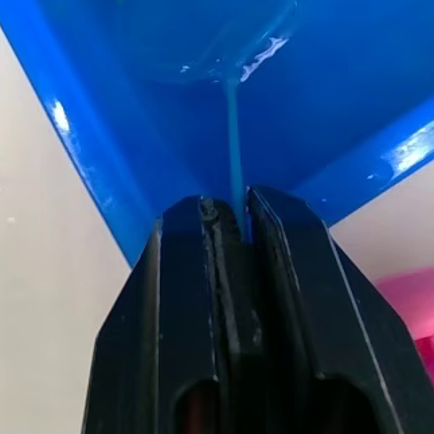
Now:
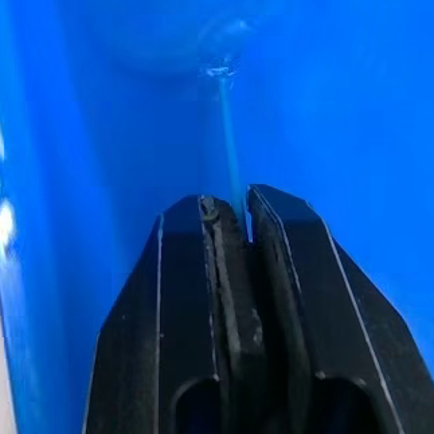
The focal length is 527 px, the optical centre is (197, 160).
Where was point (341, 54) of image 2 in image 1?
out of view
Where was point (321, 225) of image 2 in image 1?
on the gripper
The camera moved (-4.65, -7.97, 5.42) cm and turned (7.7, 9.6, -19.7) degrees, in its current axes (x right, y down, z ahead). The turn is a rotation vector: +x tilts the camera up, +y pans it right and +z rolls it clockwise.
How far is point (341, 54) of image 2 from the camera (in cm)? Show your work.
Same point in image 1: out of view, so can't triangulate
Depth by eye ≈ 15.1 cm
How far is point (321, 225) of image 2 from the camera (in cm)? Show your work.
Same point in image 1: it moves with the camera, so can't triangulate
Depth by eye ≈ 7.3 cm
